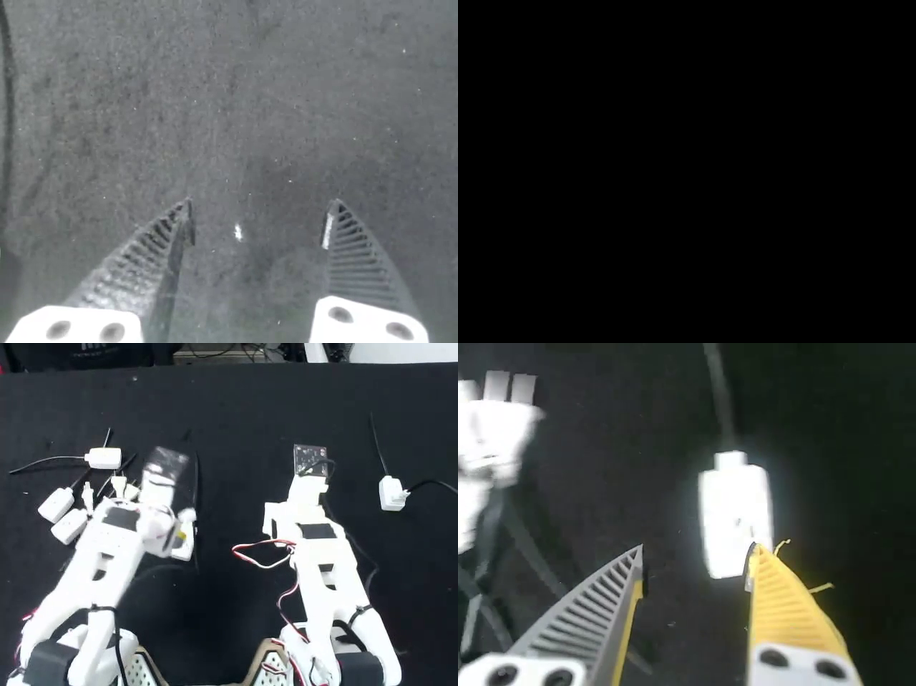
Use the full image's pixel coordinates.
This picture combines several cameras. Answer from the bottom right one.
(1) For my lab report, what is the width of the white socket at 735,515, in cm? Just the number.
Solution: 3.8
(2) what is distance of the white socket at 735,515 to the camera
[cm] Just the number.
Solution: 17.1
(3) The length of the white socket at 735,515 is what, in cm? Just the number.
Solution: 6.5
